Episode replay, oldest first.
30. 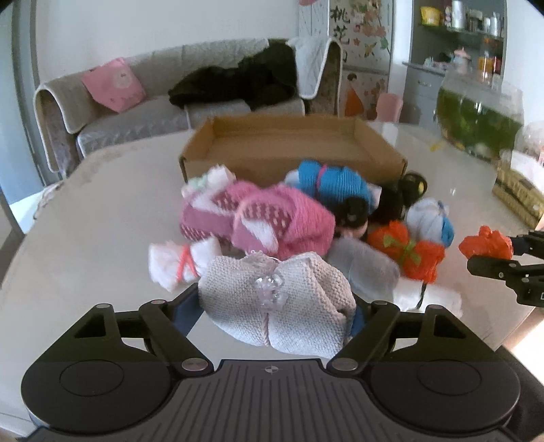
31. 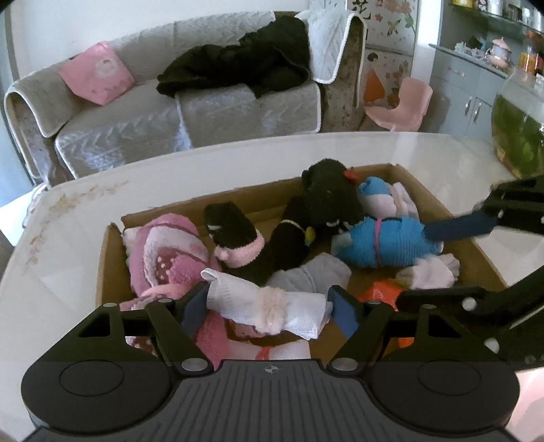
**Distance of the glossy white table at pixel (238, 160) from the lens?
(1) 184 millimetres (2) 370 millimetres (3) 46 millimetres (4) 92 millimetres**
(2) 370 millimetres

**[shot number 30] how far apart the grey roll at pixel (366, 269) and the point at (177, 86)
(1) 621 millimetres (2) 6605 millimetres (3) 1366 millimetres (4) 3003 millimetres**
(3) 1366 millimetres

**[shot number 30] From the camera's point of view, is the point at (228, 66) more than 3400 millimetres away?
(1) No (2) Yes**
(1) No

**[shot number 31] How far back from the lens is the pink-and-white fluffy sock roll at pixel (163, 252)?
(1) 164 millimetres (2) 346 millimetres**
(1) 164 millimetres

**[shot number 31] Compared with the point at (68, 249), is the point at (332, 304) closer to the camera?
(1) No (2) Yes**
(2) Yes

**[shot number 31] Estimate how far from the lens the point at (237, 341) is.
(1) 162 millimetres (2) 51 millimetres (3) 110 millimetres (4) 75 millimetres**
(1) 162 millimetres

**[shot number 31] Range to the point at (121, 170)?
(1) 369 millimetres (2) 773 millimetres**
(1) 369 millimetres

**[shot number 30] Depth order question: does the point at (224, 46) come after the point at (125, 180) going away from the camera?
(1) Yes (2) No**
(1) Yes

